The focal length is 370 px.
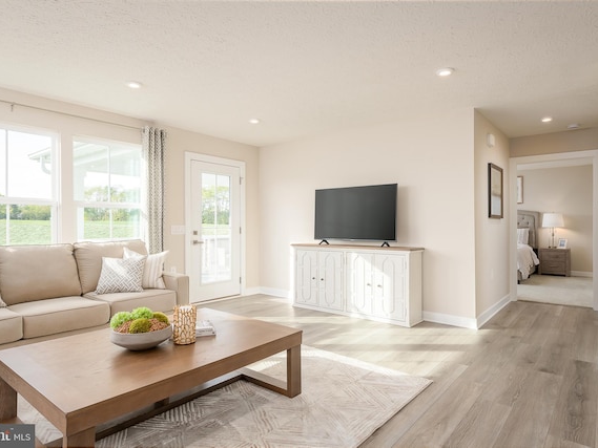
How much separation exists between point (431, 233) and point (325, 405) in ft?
8.88

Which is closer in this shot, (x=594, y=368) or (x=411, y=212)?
(x=594, y=368)

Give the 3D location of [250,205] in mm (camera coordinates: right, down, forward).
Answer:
(-791, -310, 6073)

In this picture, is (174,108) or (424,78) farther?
(174,108)

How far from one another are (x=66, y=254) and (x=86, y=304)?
753mm

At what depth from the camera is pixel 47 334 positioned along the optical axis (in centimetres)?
284

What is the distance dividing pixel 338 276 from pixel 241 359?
2.84 meters

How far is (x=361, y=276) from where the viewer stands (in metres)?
4.52

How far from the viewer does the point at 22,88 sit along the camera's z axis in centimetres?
356

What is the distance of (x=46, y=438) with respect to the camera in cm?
197

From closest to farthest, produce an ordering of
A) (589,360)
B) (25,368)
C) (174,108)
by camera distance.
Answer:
(25,368), (589,360), (174,108)

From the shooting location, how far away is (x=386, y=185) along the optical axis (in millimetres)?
4603

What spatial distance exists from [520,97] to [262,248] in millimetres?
4120

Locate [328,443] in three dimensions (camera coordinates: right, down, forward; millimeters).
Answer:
(151, 1129, 1906)

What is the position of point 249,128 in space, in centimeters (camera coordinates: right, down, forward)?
(-67, -130, 503)

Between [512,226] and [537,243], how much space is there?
3595 mm

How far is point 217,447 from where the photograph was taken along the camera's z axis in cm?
188

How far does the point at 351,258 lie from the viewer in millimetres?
4626

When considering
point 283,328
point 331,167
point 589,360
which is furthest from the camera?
point 331,167

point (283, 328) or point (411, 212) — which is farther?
point (411, 212)

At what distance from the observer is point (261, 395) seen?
2.44 m

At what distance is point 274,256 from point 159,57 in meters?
3.69

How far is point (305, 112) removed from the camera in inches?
171
